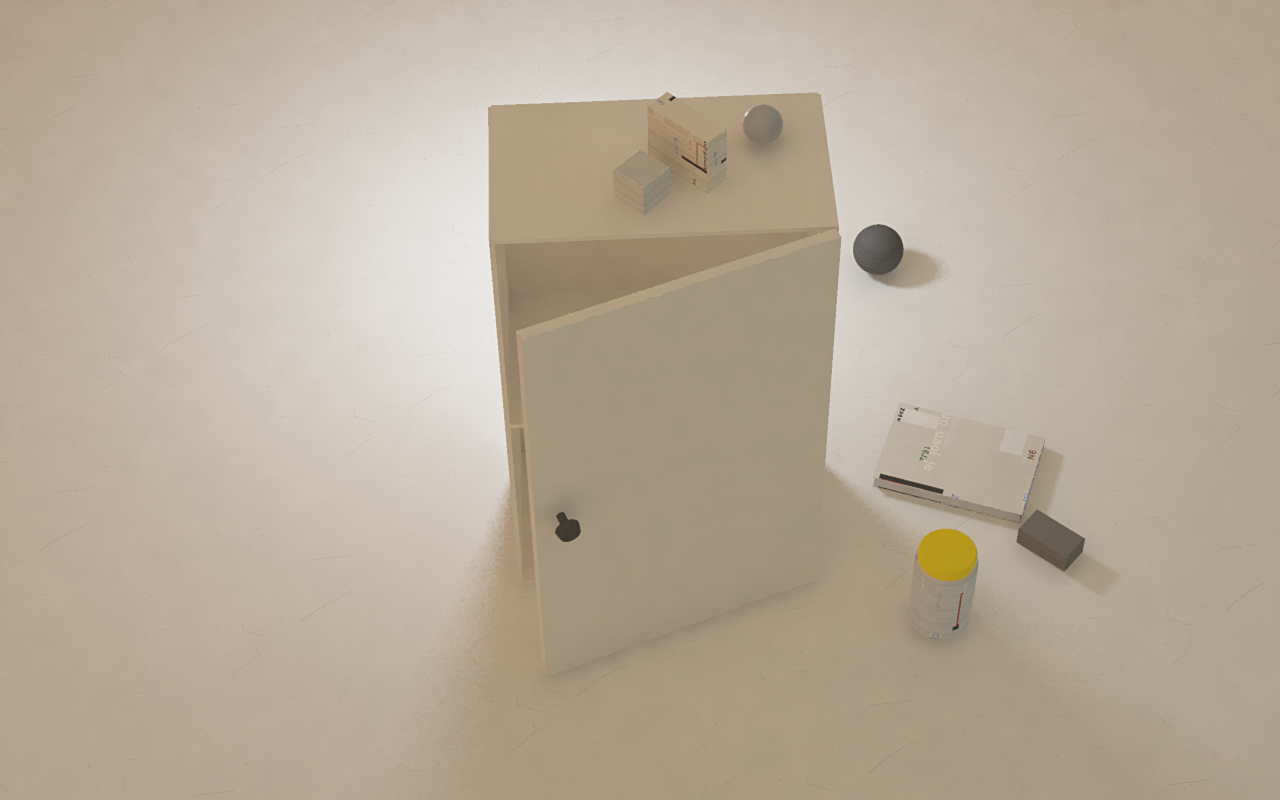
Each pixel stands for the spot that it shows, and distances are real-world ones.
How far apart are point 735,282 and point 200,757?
846mm

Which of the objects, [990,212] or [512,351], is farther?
[990,212]

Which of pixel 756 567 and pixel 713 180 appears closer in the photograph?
pixel 713 180

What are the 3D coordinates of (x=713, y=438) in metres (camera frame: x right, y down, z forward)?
(0.079, 0.041, 2.575)

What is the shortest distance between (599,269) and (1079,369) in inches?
27.52

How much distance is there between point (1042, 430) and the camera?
3.008m

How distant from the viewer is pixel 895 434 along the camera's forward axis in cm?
298.4

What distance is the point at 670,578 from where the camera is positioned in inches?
107.56

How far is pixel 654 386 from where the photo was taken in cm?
247.0

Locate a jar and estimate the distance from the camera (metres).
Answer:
(943,584), 2.719 metres

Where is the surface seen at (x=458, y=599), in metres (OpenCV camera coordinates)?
(-0.215, 0.236, 2.851)

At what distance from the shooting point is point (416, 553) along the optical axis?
9.501 feet

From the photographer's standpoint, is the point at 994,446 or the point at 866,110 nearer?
the point at 994,446

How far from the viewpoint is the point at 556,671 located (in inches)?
109.19

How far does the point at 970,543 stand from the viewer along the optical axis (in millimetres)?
2733

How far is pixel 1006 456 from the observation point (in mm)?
2958

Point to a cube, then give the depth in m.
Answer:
(641, 182), 2.415 m

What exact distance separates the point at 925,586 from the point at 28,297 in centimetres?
126.5

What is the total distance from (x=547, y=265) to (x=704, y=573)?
1.295ft
